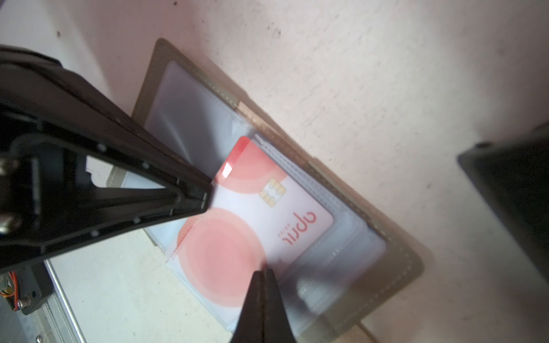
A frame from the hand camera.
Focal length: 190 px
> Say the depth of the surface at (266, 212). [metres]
It's roughly 0.089 meters from the lens.
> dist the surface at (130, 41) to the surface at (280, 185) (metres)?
Around 0.131 meters.
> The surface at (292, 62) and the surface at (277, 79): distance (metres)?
roughly 0.009 meters
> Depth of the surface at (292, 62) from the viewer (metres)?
The camera is 0.085 meters from the surface at (292, 62).
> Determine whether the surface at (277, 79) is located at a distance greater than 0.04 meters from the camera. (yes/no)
yes
